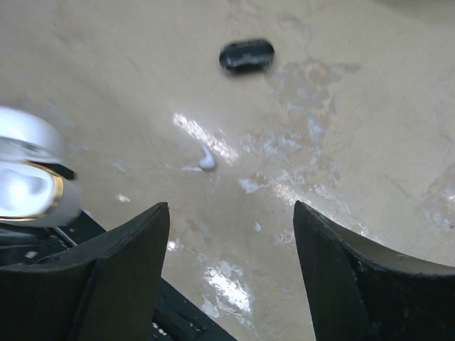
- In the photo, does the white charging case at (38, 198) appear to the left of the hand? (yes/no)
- Yes
